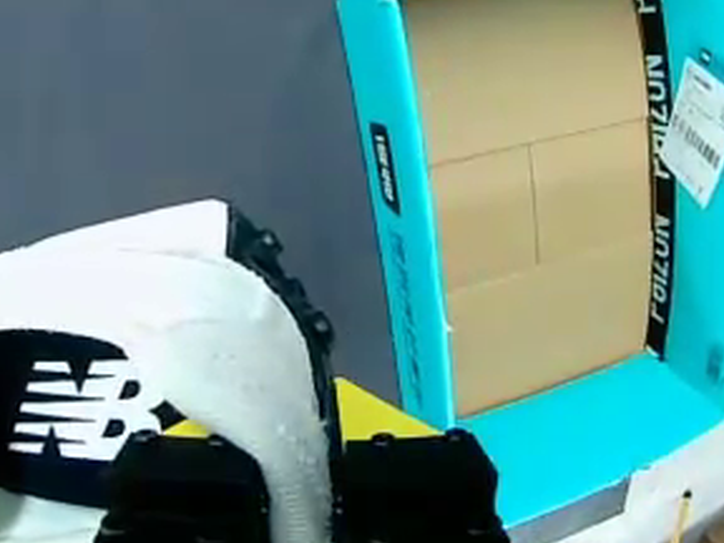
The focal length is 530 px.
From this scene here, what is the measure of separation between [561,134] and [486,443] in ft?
0.941

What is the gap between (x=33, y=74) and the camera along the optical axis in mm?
338

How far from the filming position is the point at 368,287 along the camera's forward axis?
450mm

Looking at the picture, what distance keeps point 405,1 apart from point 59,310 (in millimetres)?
366

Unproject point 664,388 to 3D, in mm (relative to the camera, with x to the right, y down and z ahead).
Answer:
(305, 127, 463)

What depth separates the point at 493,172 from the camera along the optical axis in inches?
16.95

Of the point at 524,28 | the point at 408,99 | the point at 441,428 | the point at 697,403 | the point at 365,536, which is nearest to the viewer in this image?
the point at 365,536

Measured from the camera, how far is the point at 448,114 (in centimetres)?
40.6

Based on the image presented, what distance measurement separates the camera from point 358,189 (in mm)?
420

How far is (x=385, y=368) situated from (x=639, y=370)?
0.899 feet

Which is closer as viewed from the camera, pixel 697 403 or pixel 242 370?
pixel 242 370

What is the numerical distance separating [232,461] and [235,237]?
0.071 metres

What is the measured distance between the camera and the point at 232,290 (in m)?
0.098

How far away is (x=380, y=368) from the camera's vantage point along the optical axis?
480 millimetres

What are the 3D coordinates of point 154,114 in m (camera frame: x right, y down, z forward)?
(-0.159, -0.118, 0.370)

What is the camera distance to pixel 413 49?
383 millimetres

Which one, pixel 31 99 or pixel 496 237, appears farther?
pixel 496 237
